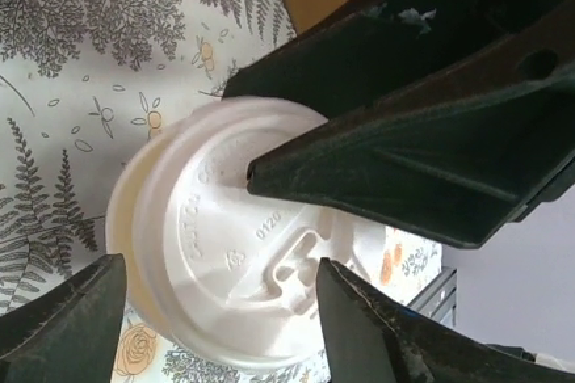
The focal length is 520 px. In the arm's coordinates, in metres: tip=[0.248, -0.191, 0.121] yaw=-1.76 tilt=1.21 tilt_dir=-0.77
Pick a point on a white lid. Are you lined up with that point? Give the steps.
White lid: at (223, 251)
Spot straight below the gripper: (195, 266)
Offset right in the picture ~ 0.009 m
Offset up in the picture ~ 0.004 m
Picture right, in the arm's axes = (cos(yaw), sin(yaw)) = (cos(-1.76), sin(-1.76)) = (-0.188, -0.982)
Picture up, in the arm's axes = (-sin(yaw), cos(yaw)) = (0.982, -0.188)
Move = offset right * picture right + offset up * picture up = 0.009 * (-0.188, -0.982) + 0.004 * (0.982, -0.188) = (0.002, -0.010) m
Goal = tip + move = (0.248, -0.191) + (0.002, -0.010) = (0.250, -0.201) m
Distance to move = sqrt(0.002**2 + (-0.010)**2) = 0.010 m
Lined up (within 0.02 m)? 0.010 < 0.02, so yes
